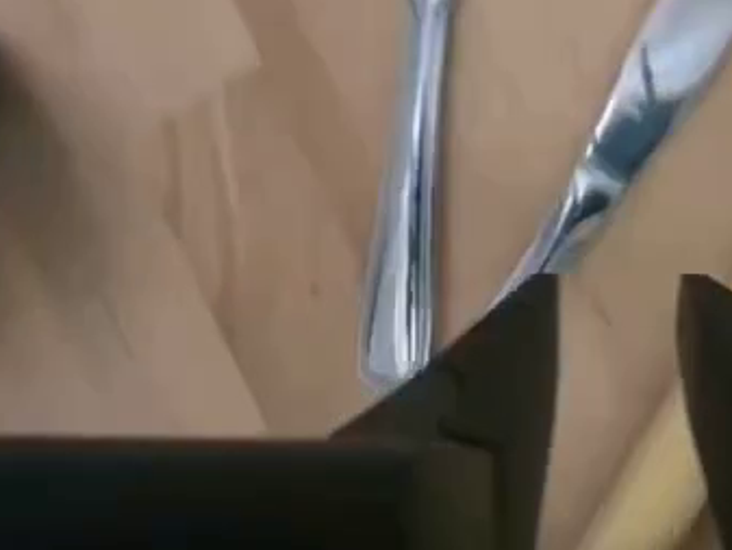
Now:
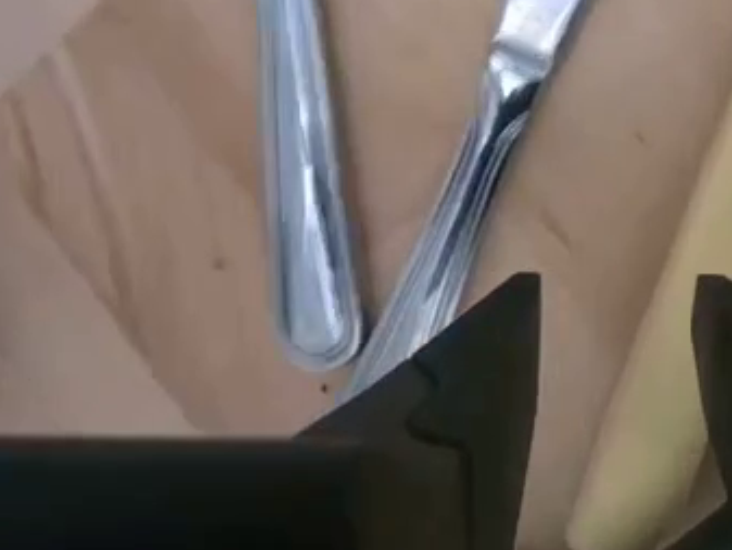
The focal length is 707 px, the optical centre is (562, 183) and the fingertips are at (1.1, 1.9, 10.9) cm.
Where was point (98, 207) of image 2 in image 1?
[223, 232]
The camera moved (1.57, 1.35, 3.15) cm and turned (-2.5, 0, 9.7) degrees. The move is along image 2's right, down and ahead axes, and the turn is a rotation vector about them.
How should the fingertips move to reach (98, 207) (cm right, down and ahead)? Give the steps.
Match in image 1: (223, 232)
Lens distortion: small
Without the rotation = (223, 232) rotated by (2.5, 0, -9.7) degrees = (235, 257)
Shift in x = 235 - 98 = 137 px
Pixels from centre = 235 - 562 = -327 px
Depth = (focal length * move right - pixels from centre * move ahead) / shift = (707 * 1.57 - (-327) * 3.15) / 137 = (1109.99 - (-1030.05)) / 137 = 2140.04 / 137 = 15.6 cm
Right of the camera = (x - centre x) * depth / focal length = (98 - 562) * 15.6 / 707 = -10.2 cm
Down from the camera = (y - centre y) * depth / focal length = (207 - 183) * 15.6 / 707 = 0.5 cm
From the fingertips = (right, down, depth) - fingertips = (-10.2, 0.5, 15.6) - (1.1, 1.9, 10.9) = (-11.3, -1.4, 4.7) cm
Between the fingers? no
